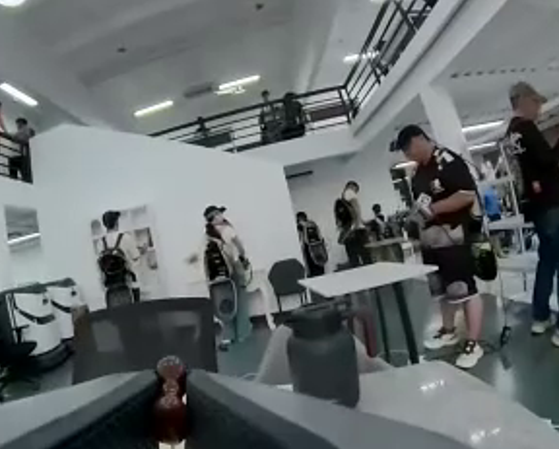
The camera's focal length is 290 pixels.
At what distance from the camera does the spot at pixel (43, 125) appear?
430.5 centimetres
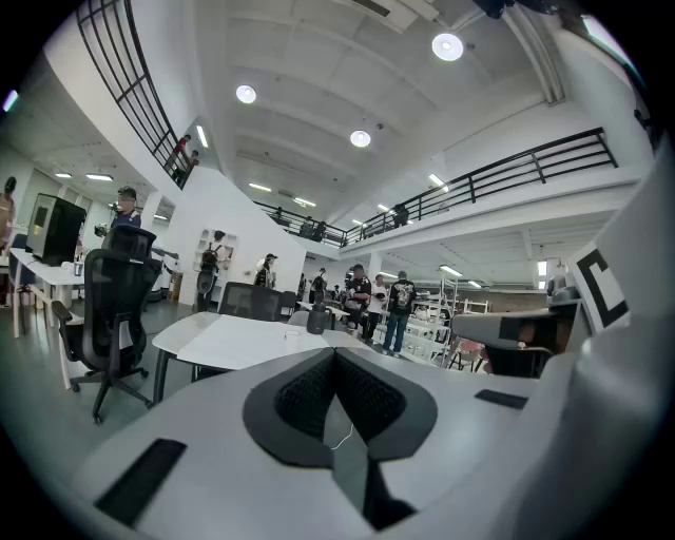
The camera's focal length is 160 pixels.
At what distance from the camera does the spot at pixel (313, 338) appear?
98.3 centimetres
